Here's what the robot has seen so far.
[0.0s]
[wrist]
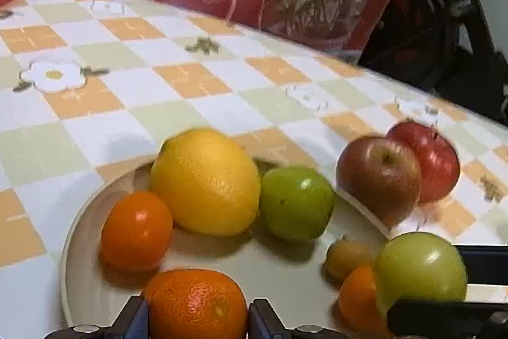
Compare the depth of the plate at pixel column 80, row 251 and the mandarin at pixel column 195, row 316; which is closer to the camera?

Between the mandarin at pixel column 195, row 316 and the plate at pixel column 80, row 251, the nearer to the camera turns out to be the mandarin.

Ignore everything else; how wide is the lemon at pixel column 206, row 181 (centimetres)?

Side to side, the width of the lemon at pixel column 206, row 181 is about 6.1 cm.

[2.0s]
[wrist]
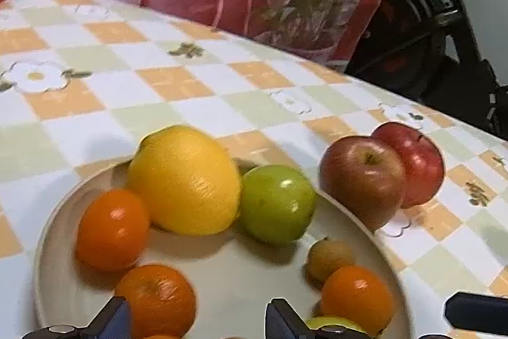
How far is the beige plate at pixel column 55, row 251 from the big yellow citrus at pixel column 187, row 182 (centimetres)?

Measured in 3D, the distance from the beige plate at pixel column 55, row 251 to the big yellow citrus at pixel column 187, row 182 is 7.4 cm.

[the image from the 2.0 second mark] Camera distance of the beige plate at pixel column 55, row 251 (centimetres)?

Relative to the camera, the beige plate at pixel column 55, row 251 sits at a depth of 21.9 cm.

